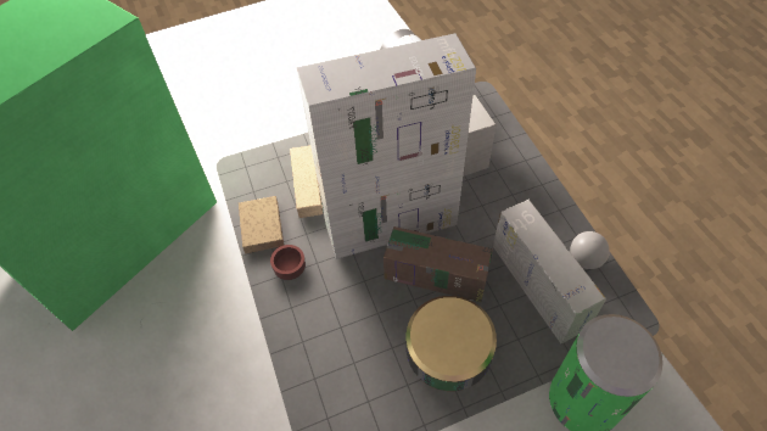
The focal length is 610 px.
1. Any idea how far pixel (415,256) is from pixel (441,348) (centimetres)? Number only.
9.5
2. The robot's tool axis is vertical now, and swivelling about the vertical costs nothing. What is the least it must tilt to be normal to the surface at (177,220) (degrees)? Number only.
90
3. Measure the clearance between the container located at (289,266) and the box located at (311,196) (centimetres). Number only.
4.3
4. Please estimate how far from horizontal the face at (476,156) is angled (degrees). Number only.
90
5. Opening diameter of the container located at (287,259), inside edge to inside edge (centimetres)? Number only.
2.9
